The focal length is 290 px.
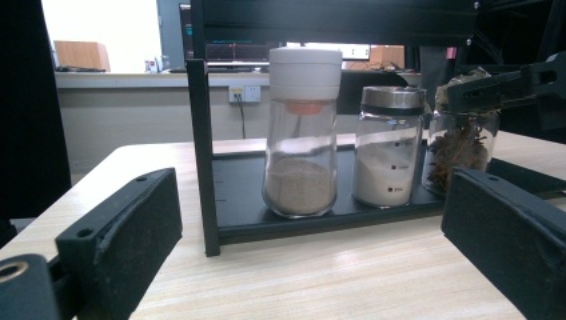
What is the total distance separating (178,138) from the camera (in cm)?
169.0

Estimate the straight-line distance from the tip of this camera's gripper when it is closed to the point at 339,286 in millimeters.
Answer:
145

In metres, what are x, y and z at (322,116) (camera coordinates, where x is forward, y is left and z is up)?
(0.259, -0.035, 0.039)

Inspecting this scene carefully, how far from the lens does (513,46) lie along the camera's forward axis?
1495mm

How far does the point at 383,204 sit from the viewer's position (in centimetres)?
31.8

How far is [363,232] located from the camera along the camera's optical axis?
298mm

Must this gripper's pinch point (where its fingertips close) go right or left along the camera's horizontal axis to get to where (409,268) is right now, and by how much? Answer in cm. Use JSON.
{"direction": "right", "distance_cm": 9.6}

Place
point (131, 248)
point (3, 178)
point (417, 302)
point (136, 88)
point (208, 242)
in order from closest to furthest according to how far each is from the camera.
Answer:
point (131, 248)
point (417, 302)
point (208, 242)
point (3, 178)
point (136, 88)

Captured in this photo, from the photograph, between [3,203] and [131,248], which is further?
[3,203]

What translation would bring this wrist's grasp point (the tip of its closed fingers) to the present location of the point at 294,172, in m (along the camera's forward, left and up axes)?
(0.155, -0.001, -0.003)

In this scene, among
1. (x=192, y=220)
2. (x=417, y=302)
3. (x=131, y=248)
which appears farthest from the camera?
(x=192, y=220)

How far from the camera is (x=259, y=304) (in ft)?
0.67

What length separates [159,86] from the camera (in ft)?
5.20

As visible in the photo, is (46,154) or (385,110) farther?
(46,154)

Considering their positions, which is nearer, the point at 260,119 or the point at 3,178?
the point at 3,178

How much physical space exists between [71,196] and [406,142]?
416 mm

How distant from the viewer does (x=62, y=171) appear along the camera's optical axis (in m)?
1.21

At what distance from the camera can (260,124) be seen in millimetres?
1807

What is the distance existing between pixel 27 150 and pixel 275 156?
1332 mm

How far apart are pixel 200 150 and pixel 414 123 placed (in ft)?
0.70

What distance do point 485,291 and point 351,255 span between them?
0.10 metres

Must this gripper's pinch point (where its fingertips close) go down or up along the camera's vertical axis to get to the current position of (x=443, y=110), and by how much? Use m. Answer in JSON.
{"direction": "up", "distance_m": 0.067}

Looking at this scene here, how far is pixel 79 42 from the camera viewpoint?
12.248 ft

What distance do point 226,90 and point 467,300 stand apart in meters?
1.65

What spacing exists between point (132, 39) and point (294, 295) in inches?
170.25

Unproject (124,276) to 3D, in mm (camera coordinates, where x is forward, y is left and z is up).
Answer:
(67, 37, -27)

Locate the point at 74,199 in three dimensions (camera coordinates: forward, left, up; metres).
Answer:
(0.366, 0.266, -0.049)
